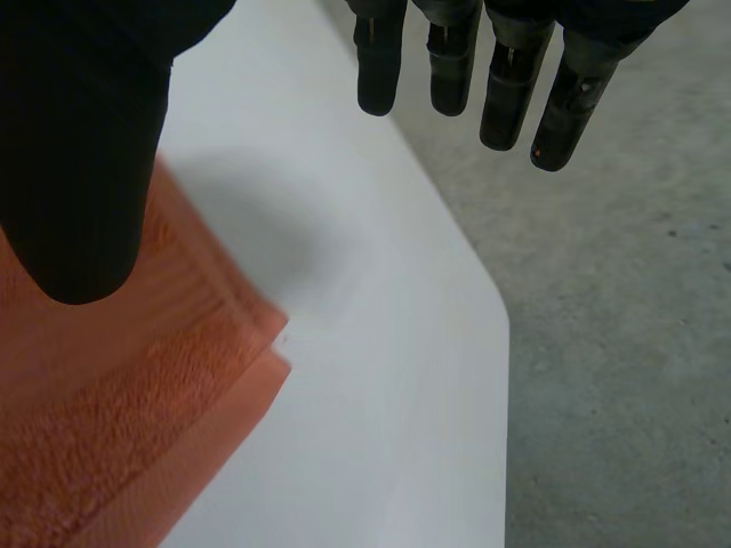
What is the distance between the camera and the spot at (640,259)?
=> 53.9 centimetres
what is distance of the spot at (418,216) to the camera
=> 47.3 centimetres
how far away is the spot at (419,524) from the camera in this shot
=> 24.8 centimetres
